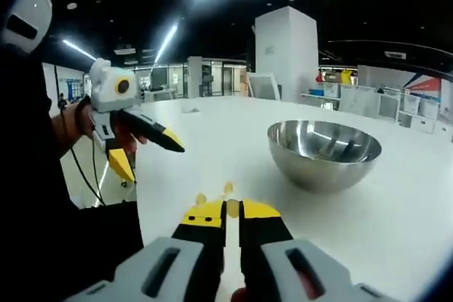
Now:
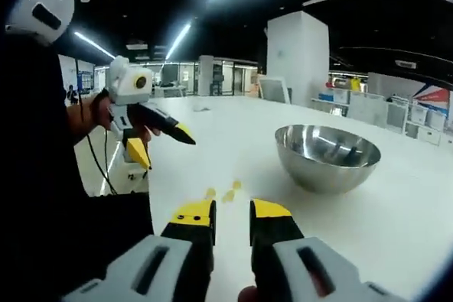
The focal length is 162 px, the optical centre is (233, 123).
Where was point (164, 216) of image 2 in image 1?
[154, 226]
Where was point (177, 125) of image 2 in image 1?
[164, 131]
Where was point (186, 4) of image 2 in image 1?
[172, 5]
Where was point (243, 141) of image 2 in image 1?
[234, 141]
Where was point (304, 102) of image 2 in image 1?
[295, 97]
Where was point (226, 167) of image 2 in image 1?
[217, 169]
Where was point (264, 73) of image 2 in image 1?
[253, 70]
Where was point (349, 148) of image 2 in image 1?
[346, 142]
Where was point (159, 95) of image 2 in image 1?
[149, 100]
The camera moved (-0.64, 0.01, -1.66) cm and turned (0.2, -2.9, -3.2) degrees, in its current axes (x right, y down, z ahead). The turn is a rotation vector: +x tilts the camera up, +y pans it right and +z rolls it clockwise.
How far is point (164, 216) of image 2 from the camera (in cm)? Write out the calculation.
Same point in image 1: (154, 226)
Lens distortion: too large to triangulate
Depth ≈ 17.8 cm
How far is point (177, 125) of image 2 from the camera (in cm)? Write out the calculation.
Same point in image 1: (164, 131)
Lens distortion: too large to triangulate
Depth ≈ 27.7 cm
